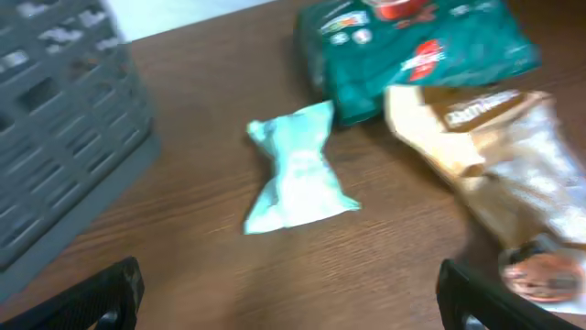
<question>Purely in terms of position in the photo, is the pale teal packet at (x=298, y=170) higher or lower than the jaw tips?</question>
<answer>higher</answer>
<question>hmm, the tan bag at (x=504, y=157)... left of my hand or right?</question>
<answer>right</answer>
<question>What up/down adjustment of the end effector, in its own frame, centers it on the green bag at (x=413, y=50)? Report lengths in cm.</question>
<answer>up 5.2 centimetres</answer>
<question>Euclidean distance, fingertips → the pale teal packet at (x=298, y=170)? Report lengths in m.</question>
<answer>approx. 0.134 metres</answer>
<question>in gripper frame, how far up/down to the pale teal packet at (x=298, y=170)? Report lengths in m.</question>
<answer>down 0.026 metres</answer>
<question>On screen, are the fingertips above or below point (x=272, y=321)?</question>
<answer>above</answer>
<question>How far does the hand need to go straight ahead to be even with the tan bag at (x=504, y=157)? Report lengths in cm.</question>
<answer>approx. 13.3 centimetres</answer>
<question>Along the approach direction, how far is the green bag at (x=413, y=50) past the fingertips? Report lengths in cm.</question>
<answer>approx. 23.7 centimetres</answer>
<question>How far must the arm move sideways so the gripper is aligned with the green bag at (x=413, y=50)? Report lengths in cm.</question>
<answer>right 11.8 centimetres</answer>
